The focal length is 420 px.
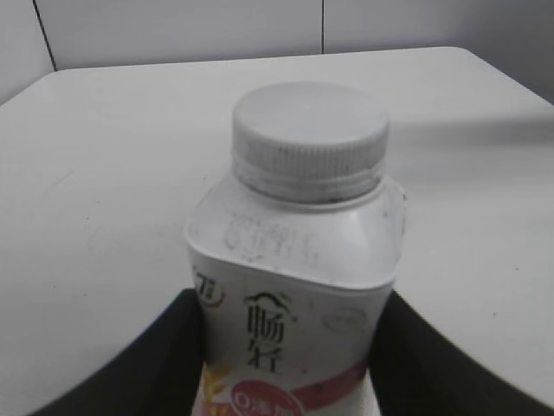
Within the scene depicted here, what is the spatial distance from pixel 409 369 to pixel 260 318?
1.25 inches

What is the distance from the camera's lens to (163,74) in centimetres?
50.3

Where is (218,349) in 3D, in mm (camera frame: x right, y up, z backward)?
(-15, -37, -104)

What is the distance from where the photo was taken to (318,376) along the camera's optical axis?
0.100m

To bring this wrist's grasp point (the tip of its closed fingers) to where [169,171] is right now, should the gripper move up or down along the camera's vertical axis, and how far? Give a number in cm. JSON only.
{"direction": "up", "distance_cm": 5.2}

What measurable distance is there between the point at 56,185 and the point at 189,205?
0.103 meters

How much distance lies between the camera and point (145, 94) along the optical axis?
0.452m

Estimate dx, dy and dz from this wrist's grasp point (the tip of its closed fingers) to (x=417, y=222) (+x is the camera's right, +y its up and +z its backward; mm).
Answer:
(84, 16, -145)

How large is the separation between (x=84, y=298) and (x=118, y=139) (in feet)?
0.599

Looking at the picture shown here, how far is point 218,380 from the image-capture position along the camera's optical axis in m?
0.109

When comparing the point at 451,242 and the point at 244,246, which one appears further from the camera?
the point at 451,242

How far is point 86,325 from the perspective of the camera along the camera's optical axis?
0.701 feet

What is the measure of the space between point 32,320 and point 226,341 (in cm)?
16.4

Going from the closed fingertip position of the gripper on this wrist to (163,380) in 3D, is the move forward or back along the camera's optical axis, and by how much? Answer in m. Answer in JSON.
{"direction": "back", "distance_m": 0.038}

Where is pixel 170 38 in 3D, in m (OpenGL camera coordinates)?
(-0.140, 0.203, -0.551)

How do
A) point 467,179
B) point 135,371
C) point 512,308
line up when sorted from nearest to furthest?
point 135,371 < point 512,308 < point 467,179

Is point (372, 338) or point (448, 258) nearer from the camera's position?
point (372, 338)

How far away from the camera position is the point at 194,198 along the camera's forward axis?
30.3cm

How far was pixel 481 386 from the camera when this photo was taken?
72 millimetres

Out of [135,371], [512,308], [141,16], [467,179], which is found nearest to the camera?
[135,371]

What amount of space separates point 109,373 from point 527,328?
195 mm

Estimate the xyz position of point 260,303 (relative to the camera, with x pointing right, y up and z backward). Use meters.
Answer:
(-0.004, -0.023, -0.090)

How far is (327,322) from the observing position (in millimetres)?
89

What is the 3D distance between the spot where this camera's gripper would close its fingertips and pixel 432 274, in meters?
0.135

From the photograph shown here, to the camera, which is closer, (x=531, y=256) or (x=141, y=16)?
(x=531, y=256)

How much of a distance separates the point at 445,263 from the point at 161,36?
0.465m

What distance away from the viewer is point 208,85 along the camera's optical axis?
47.8 centimetres
